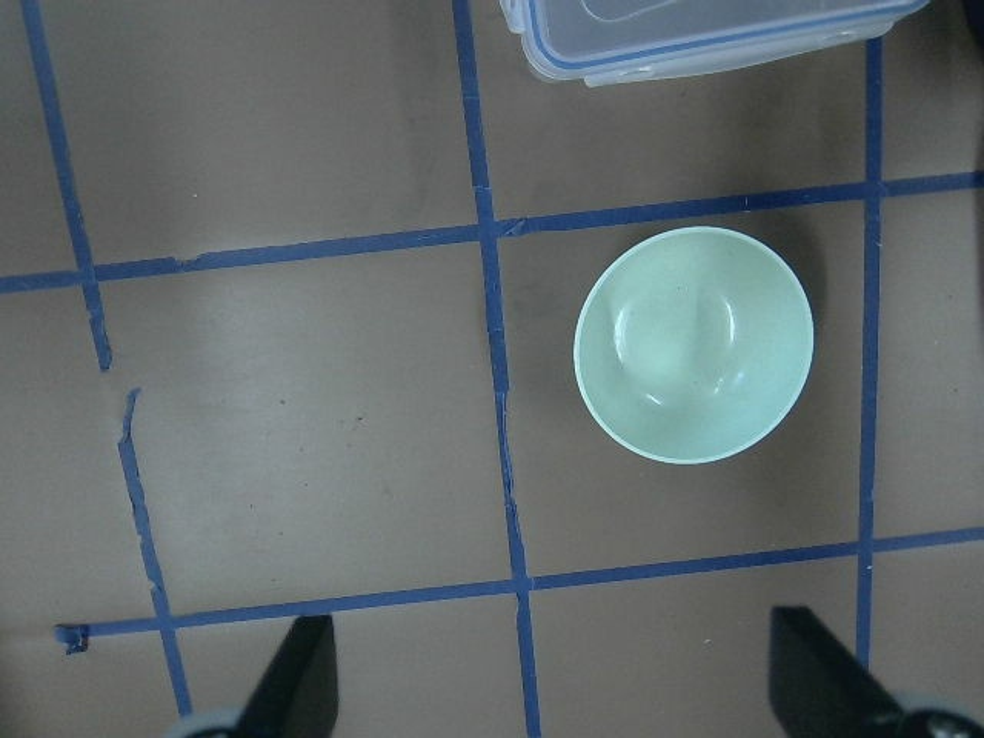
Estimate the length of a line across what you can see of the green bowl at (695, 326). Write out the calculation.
True size ≈ 13.6 cm
Opposite edges: (693, 228), (693, 463)
Apparent size = 463 - 228 = 235 px
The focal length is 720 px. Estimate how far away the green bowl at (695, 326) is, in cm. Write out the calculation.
Depth = focal length × true size / apparent size = 720 × 13.6 / 235 = 41.7 cm
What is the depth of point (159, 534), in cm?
47.4
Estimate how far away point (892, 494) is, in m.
0.481
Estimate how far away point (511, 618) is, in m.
0.494
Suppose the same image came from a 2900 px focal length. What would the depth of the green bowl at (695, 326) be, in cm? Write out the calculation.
Depth = focal length × true size / apparent size = 2900 × 13.6 / 235 = 167.8 cm
